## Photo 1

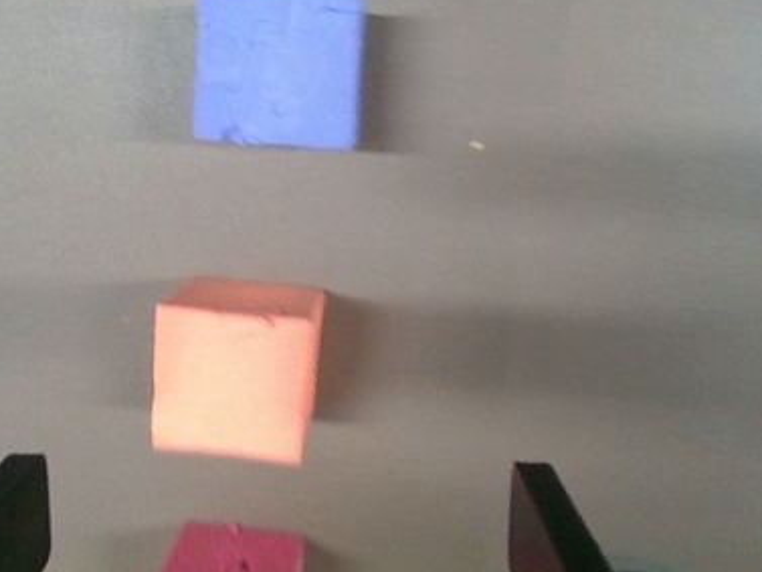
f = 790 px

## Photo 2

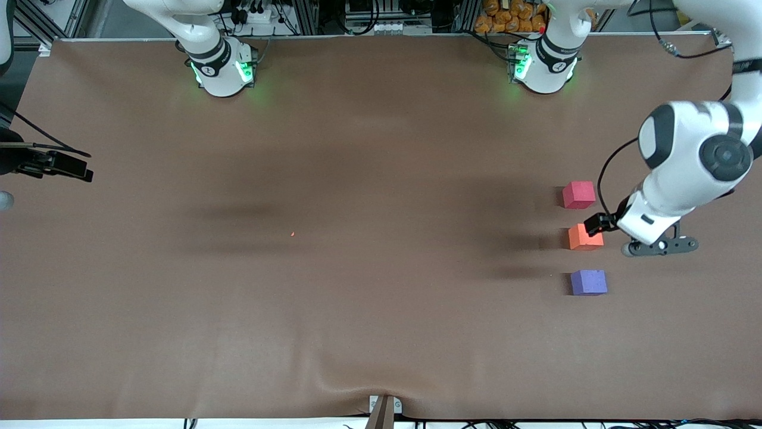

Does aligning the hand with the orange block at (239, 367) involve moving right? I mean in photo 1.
no
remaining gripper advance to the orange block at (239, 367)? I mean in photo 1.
Roughly 14.8 centimeters ahead of the tips.
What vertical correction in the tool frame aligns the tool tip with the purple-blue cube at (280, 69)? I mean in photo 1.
Around 10.3 centimeters up, I think.
